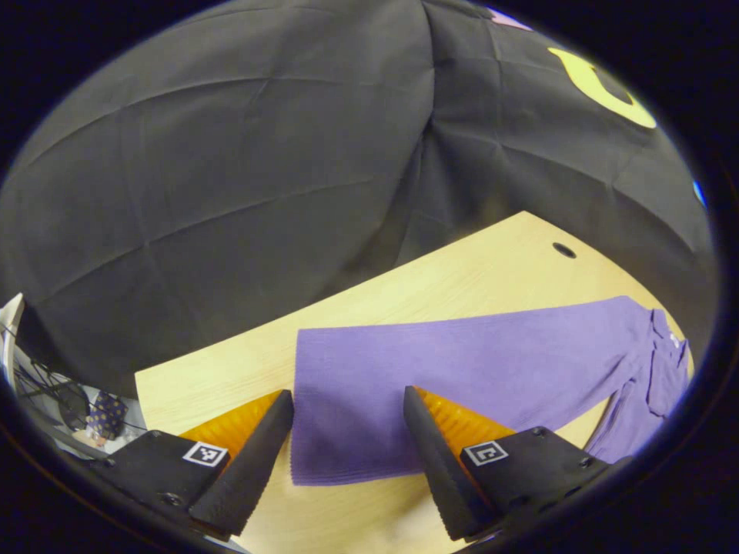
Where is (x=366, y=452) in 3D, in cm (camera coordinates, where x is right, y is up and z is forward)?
(0.1, -12.1, 11.3)

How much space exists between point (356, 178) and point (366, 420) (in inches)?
25.95

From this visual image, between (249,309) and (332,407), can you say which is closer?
(332,407)

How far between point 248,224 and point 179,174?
0.22 meters

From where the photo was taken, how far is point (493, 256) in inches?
13.44

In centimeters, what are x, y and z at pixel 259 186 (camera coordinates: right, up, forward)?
(-24.3, 23.6, 48.3)

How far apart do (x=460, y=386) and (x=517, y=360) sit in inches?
2.62

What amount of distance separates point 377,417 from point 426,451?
62 mm

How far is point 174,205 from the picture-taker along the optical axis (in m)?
0.37

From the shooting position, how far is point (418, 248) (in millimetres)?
1014

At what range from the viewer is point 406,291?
0.26m

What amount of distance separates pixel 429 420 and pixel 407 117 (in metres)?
0.86

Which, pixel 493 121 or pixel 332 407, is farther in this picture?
pixel 493 121

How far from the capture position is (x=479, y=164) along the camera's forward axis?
0.65m

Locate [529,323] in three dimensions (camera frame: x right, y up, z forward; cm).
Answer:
(16.8, -5.3, 21.4)

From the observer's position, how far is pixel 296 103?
0.41 meters

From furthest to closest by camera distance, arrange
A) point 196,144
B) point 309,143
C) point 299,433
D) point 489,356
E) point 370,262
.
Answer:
point 370,262
point 309,143
point 196,144
point 489,356
point 299,433

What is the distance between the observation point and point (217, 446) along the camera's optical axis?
59mm

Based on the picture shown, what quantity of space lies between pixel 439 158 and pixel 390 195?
259 mm

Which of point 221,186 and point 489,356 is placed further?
point 221,186

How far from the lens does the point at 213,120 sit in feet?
1.09

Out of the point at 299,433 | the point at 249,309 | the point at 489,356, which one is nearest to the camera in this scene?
the point at 299,433

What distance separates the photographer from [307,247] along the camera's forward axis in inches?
25.95
